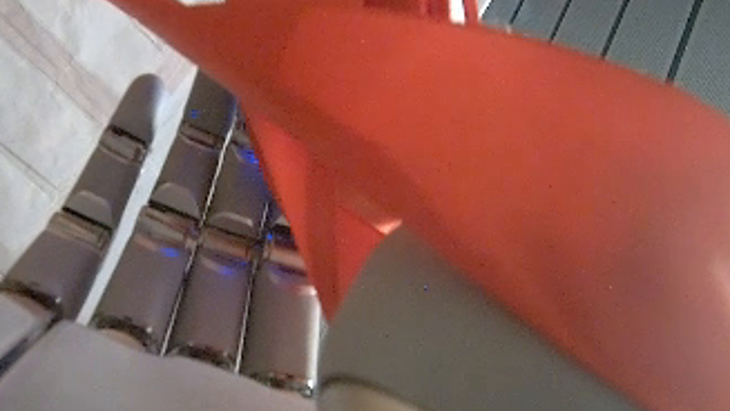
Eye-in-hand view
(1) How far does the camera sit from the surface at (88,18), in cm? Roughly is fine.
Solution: 50 cm
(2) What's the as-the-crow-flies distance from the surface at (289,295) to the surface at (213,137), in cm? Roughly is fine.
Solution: 4 cm
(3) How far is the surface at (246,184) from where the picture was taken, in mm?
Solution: 126 mm
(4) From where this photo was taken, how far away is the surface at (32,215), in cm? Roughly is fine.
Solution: 46 cm
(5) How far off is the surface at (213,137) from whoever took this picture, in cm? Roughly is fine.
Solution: 13 cm
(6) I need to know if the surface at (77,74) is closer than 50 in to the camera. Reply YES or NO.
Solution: YES
